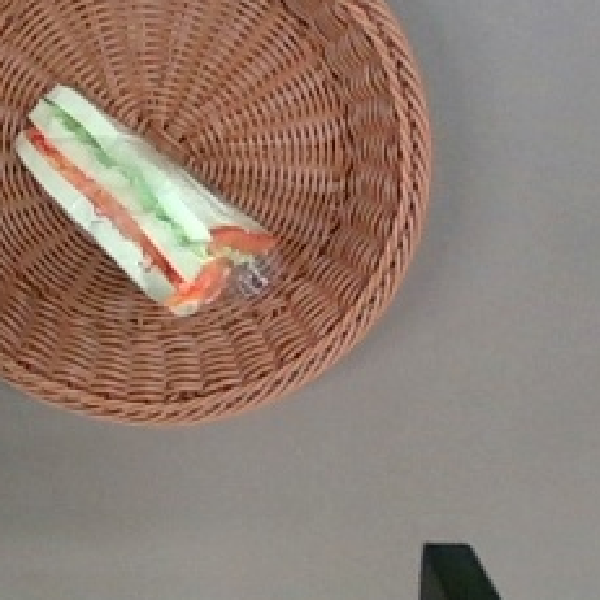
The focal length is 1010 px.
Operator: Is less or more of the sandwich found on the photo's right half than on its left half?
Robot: less
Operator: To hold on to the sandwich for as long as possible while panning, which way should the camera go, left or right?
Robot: left
